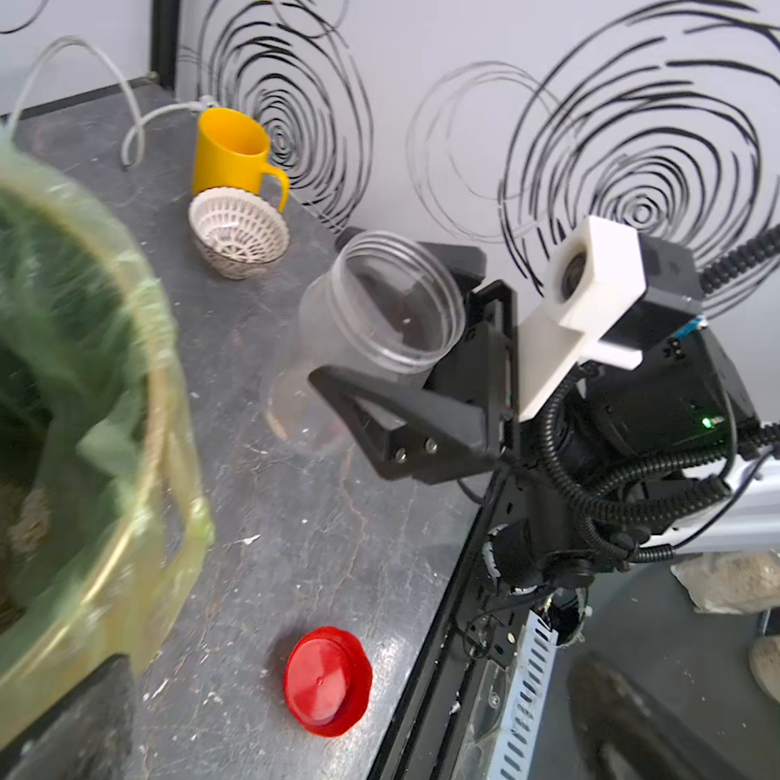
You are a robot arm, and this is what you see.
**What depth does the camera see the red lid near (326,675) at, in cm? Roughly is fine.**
~39 cm

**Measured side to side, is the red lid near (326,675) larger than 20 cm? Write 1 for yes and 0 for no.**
0

